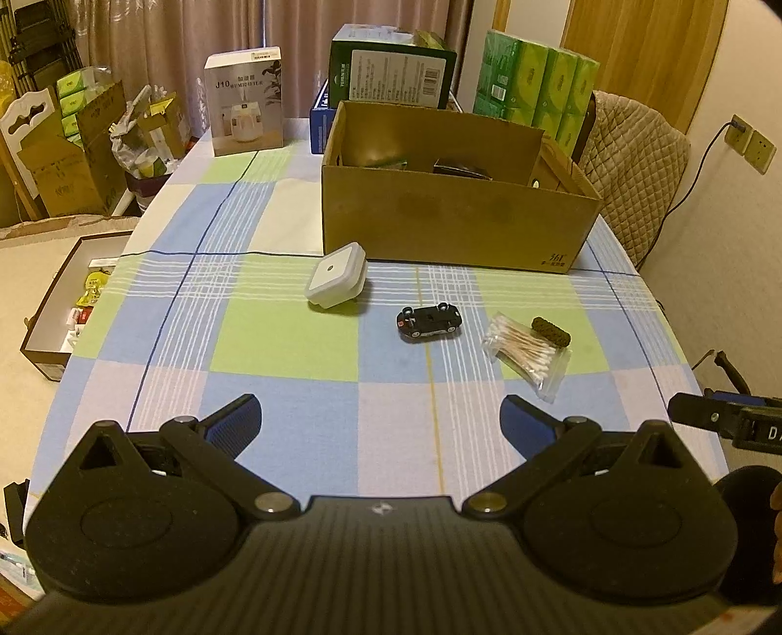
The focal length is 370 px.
Prompt: How wide is the white square night-light @ (336,281) from the gripper's point of view? [centimeters]
Response: approximately 7.3 centimetres

Prompt: Where along the depth axis is the quilt-covered chair @ (630,161), counting from the camera? [centimeters]
Response: approximately 72.5 centimetres

Prompt: which is deeper the black toy car @ (429,320) or the humidifier box @ (244,99)
Response: the humidifier box

Prompt: farther from camera: the open cardboard box @ (454,229) or the green box @ (391,73)?
Response: the green box

